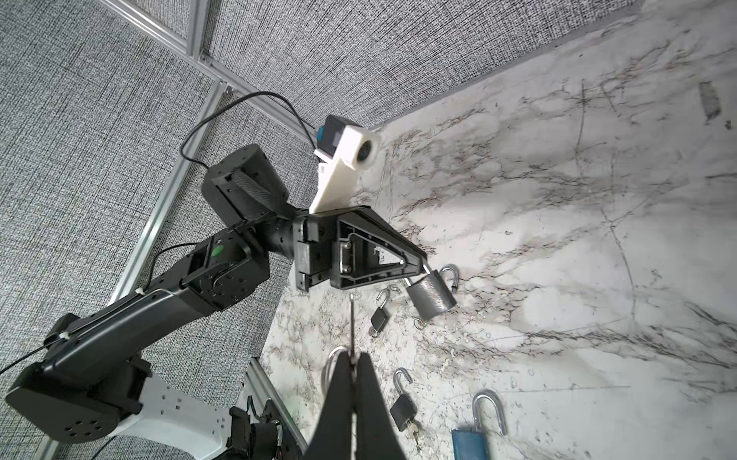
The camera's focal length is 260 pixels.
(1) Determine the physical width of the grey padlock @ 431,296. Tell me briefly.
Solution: It measures about 1.2 in.
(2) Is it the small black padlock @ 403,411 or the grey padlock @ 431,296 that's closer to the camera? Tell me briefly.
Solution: It looks like the grey padlock is nearer.
